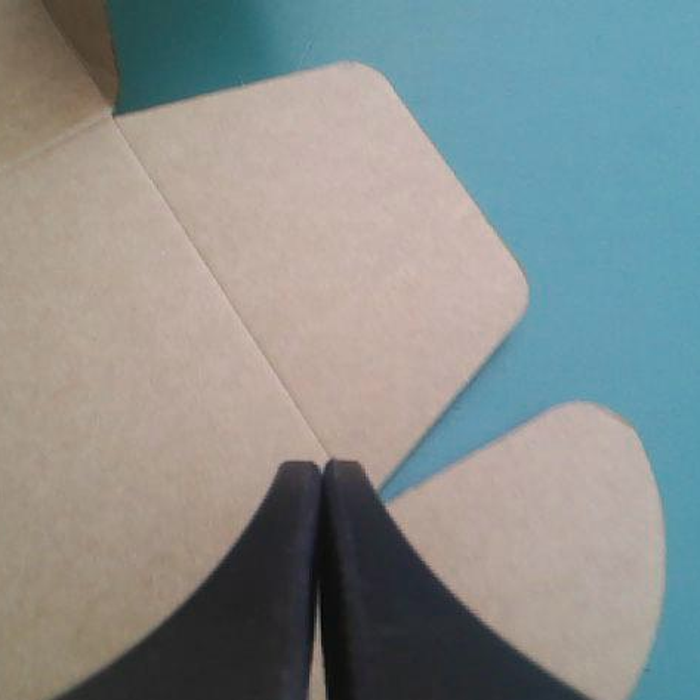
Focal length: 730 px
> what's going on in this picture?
a dark two-fingered gripper is positioned over an unfolded piece of brown cardboard with flaps, lying on a teal surface.
> Am I, at my fingertips, closer than 30 cm to the point near column 62, row 370? Yes or no?
Yes
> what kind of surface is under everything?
it's a plain, flat teal-blue surface.
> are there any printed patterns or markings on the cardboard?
no, what's visible is plain brown with just some crease lines.
